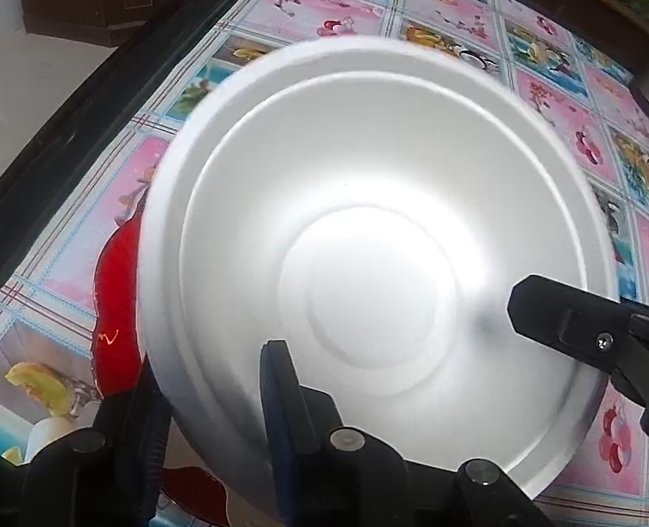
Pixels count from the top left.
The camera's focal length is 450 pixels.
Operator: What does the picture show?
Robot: Black gripper fingers are around a large, shiny round metal bowl above a table covered with a colourful patterned cloth, with a red object partly hidden beneath the bowl.
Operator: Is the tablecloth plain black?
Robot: No, it's colourful and patterned.
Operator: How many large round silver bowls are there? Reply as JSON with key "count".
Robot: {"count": 1}
Operator: Camera distance of the round white foam plate located at (378, 263)? No need to be exact.
Robot: ~16cm
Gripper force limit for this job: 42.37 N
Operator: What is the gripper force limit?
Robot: The gripper force limit is 42.37 N.
Operator: What's the z-distance of point (168, 158) from the camera? No need to be exact.
Robot: ~10cm
